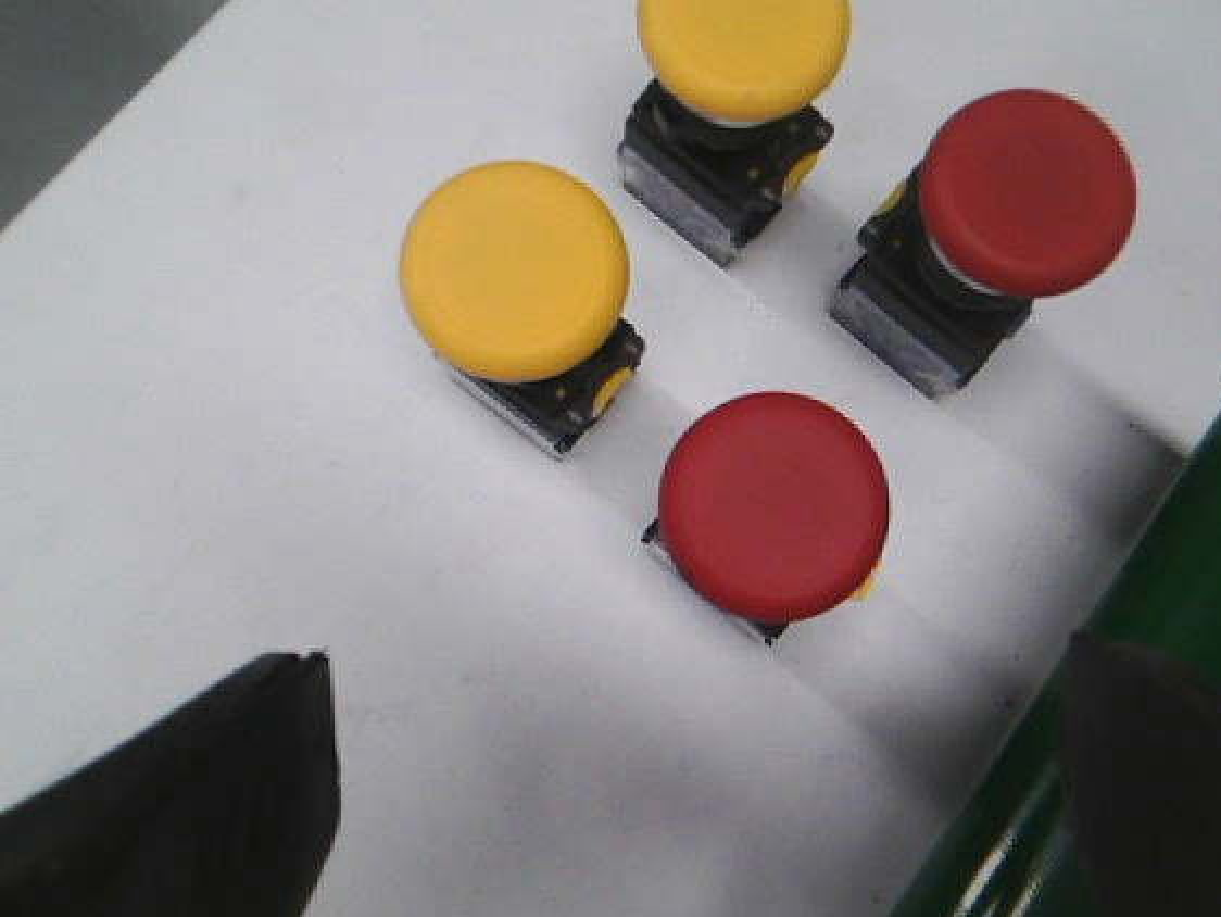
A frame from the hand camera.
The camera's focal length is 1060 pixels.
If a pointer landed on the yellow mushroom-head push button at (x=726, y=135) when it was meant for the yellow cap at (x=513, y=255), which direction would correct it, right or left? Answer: left
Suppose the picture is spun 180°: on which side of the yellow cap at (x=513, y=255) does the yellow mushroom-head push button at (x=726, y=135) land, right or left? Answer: left
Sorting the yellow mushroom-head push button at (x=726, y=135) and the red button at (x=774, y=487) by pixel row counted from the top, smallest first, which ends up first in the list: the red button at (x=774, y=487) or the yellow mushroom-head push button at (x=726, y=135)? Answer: the yellow mushroom-head push button
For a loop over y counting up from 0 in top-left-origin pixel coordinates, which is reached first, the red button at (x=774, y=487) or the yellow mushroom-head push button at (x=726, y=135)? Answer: the yellow mushroom-head push button
